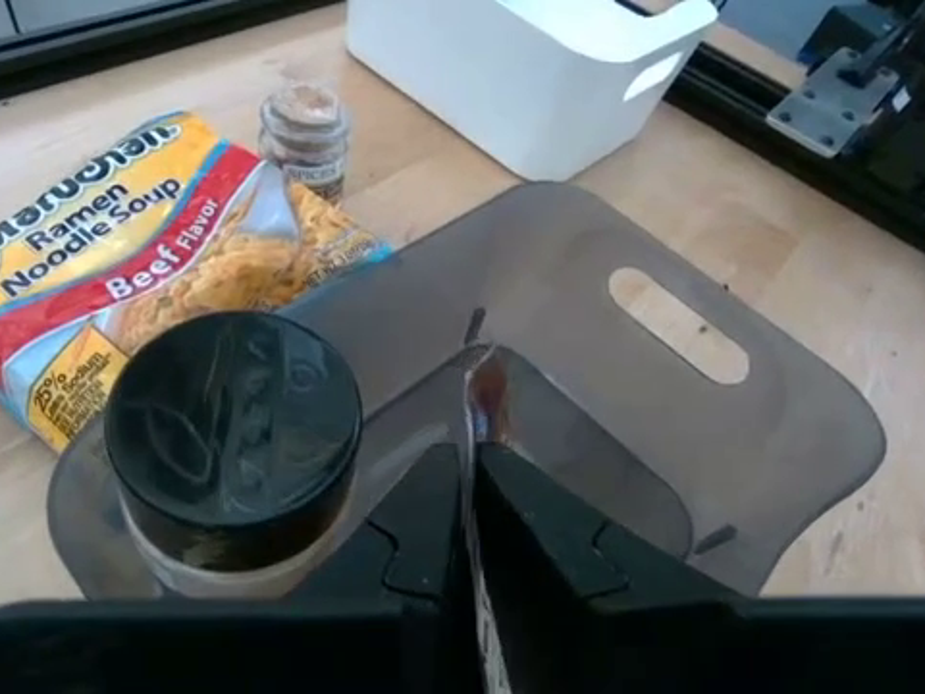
- Grasp planning: width of the black-lidded jar seen at (234, 401) in inches?
= 1.6
- Estimate the distance from the camera to the black-lidded jar seen at (234, 401). (in inches)
= 4.2
